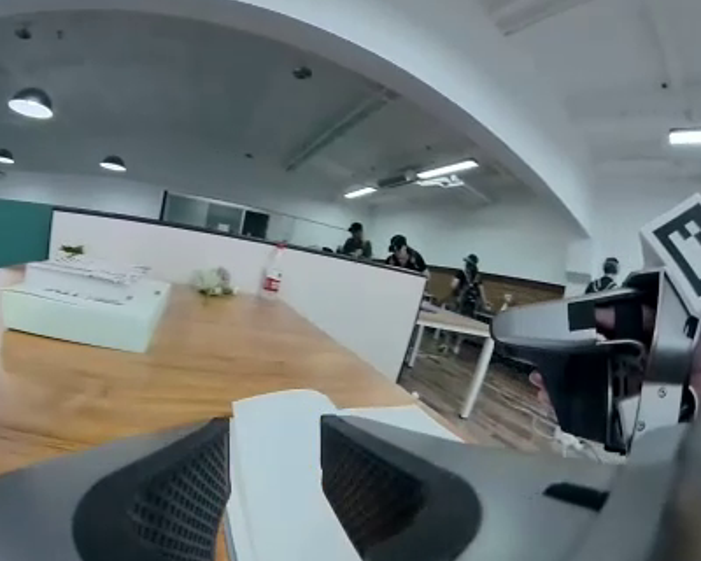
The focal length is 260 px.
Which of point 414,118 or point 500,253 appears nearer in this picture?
point 414,118

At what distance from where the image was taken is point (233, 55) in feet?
7.99

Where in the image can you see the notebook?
(286, 549)

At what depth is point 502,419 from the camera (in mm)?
2075

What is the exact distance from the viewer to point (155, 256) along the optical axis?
772 mm

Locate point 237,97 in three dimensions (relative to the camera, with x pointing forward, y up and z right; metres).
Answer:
(3.268, 2.792, -1.526)

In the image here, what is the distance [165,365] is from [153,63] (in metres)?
4.10

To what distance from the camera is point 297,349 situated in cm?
50.8

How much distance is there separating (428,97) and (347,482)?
83.96 inches

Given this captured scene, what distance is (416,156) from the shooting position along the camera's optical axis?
491.8cm

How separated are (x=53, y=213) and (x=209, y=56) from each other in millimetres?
3178

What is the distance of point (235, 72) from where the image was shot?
2748 millimetres

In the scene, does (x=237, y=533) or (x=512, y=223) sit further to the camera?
(x=512, y=223)

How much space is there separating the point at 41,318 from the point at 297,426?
0.38 meters

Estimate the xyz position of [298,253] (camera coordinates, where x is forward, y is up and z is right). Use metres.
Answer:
(1.061, 0.112, -0.206)

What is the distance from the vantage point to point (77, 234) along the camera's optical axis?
60.6cm

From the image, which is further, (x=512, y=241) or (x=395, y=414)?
(x=512, y=241)

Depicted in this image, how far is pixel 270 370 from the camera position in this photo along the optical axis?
37.6cm
